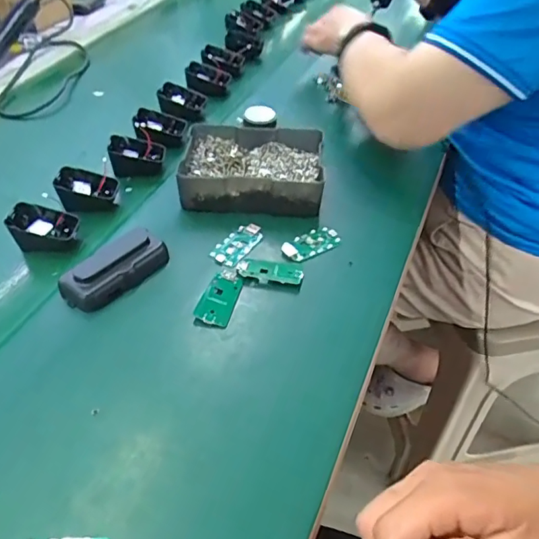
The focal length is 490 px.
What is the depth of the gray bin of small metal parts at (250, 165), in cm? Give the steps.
Edge pixels: (178, 167), (324, 173)
True size ≈ 17.0 cm
Size in pixels = √((324 - 178)² + (173 - 167)²) = 146 px
Distance = focal length · true size / size in pixels = 490 · 17.0 / 146 = 57.1 cm
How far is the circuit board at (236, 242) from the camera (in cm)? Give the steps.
Edge pixels: (217, 264), (257, 225)
True size ≈ 5.8 cm
Size in pixels = √((257 - 217)² + (264 - 225)²) = 56 px
Distance = focal length · true size / size in pixels = 490 · 5.8 / 56 = 50.8 cm
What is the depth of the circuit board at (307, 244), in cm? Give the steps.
Edge pixels: (285, 256), (337, 232)
True size ≈ 6.0 cm
Size in pixels = √((337 - 285)² + (256 - 232)²) = 57 px
Distance = focal length · true size / size in pixels = 490 · 6.0 / 57 = 51.6 cm
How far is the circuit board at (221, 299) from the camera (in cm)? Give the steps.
Edge pixels: (228, 271), (207, 325)
True size ≈ 5.5 cm
Size in pixels = √((228 - 207)² + (325 - 271)²) = 58 px
Distance = focal length · true size / size in pixels = 490 · 5.5 / 58 = 46.5 cm
